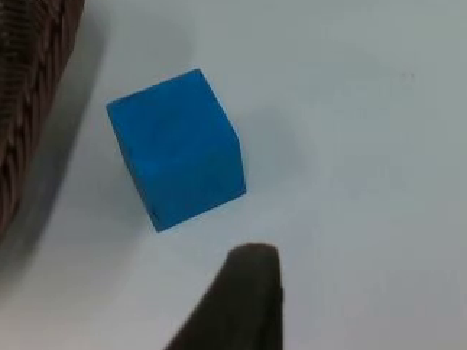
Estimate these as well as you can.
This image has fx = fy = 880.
1. narrower than 2 centimeters, the blue cube at (x=177, y=146)? Yes or no?
No.
